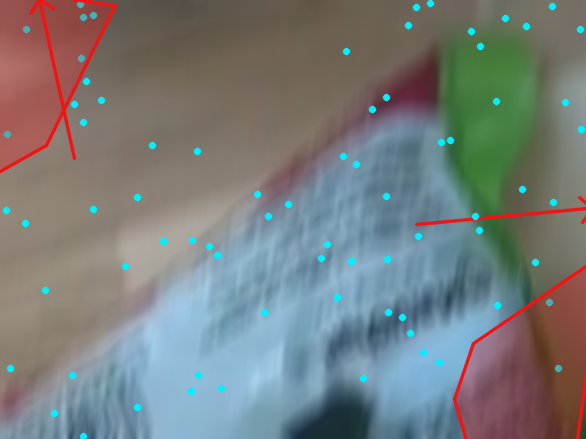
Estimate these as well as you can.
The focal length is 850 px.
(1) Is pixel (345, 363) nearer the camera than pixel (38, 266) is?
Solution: yes
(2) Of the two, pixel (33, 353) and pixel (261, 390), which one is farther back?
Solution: pixel (33, 353)
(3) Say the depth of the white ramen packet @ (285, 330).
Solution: 104 mm
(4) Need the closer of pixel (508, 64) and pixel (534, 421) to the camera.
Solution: pixel (534, 421)
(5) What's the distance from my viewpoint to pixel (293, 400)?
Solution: 102 mm
